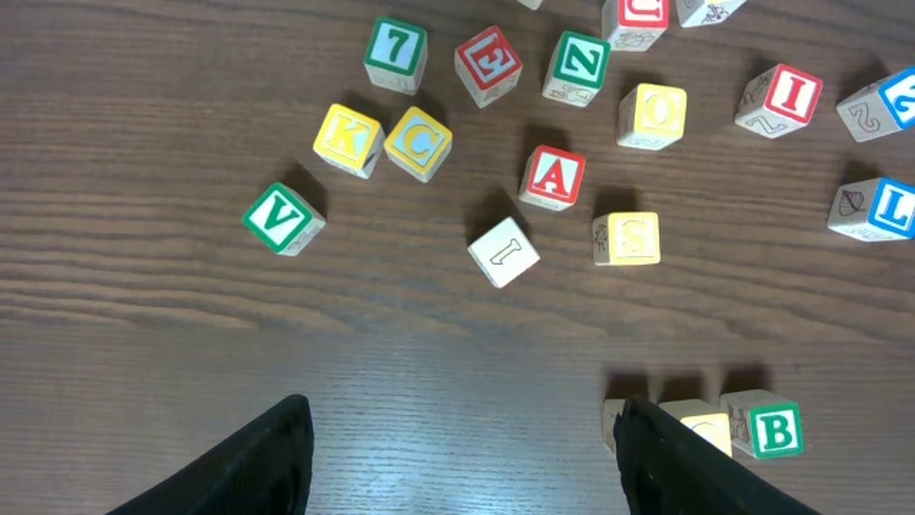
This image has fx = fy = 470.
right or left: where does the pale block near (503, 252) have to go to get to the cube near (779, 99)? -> Right
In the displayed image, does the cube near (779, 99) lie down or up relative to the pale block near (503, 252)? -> Up
